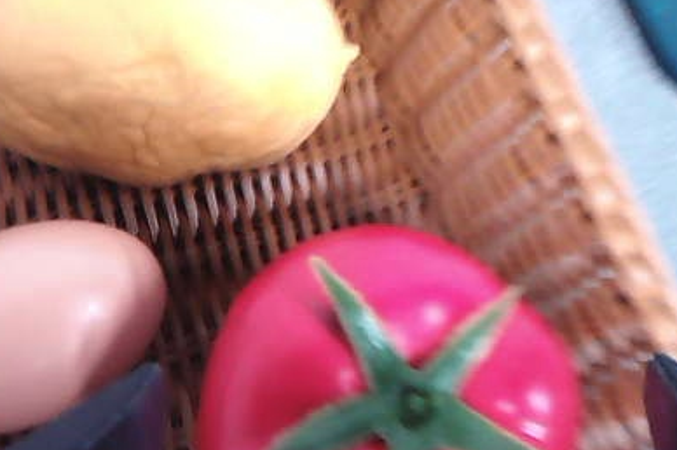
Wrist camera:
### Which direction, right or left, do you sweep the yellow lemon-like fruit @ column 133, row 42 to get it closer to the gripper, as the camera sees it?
Right

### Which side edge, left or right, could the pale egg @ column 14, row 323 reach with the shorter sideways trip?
Left

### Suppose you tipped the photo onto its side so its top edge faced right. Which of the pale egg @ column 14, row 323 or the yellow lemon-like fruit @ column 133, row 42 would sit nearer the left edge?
The pale egg

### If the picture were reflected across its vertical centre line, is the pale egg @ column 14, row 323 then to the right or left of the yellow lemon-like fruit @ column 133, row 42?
Right

